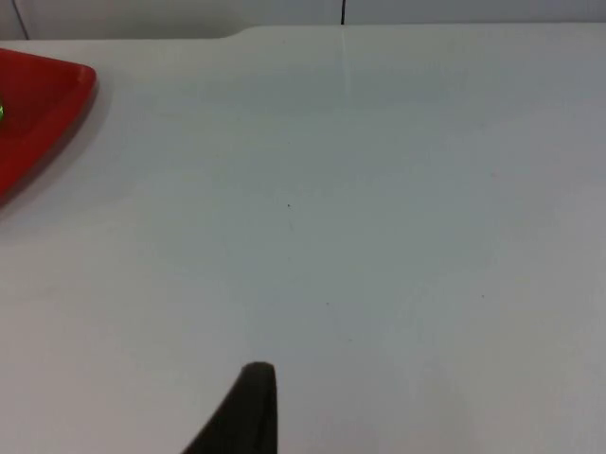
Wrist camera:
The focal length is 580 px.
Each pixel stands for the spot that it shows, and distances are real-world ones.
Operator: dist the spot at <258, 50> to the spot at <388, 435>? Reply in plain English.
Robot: About 480 millimetres, straight-line.
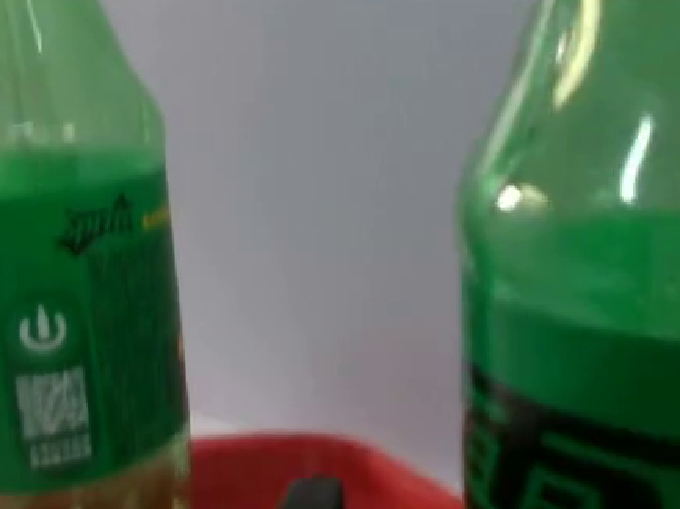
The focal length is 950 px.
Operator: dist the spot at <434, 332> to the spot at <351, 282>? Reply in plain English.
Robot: About 42 millimetres, straight-line.
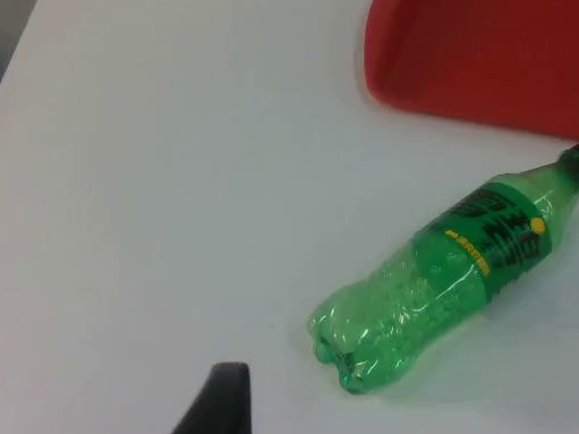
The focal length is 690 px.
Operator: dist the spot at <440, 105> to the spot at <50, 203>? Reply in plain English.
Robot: About 322 millimetres, straight-line.
